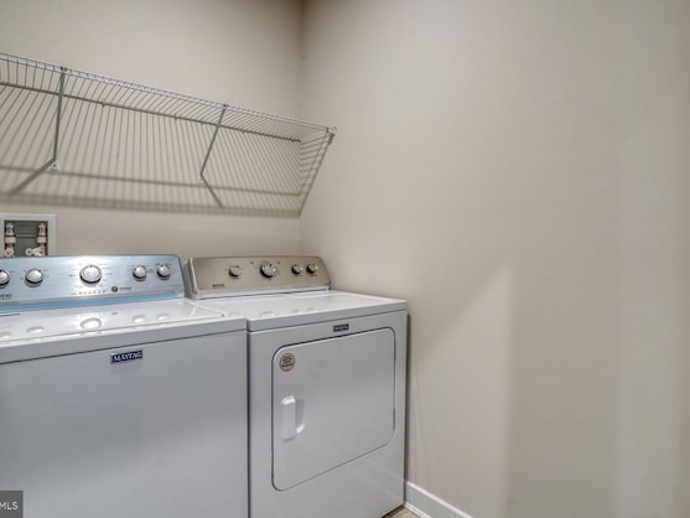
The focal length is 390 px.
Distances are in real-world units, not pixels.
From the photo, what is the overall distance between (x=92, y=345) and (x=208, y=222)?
3.74ft

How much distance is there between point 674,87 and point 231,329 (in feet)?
4.56

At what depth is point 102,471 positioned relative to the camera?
98 cm

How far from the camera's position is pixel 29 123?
60.2 inches

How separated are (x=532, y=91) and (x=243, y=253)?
1540mm

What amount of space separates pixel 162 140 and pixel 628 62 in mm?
1821

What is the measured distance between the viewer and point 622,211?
114 centimetres

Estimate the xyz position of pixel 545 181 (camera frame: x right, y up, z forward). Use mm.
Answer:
(651, 252, 1297)

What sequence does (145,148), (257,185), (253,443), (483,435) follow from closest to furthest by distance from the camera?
(253,443), (483,435), (145,148), (257,185)

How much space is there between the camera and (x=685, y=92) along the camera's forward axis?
104 cm

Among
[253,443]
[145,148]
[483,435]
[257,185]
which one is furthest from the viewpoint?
[257,185]

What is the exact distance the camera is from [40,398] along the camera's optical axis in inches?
35.5

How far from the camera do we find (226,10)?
6.67 feet

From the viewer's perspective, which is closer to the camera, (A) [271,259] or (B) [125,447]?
(B) [125,447]

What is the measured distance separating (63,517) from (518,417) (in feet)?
4.40

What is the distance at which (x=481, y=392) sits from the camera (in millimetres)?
1463

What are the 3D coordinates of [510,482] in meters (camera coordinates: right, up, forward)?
(0.57, -0.78, 1.38)

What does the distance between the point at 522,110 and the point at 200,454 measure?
1497 mm

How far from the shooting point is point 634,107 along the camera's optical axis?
111 centimetres

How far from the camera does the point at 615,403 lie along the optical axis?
3.79 feet

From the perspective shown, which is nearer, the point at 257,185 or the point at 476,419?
the point at 476,419

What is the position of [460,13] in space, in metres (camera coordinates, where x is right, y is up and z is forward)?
(0.44, 0.94, 1.52)

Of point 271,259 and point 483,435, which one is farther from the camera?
point 271,259
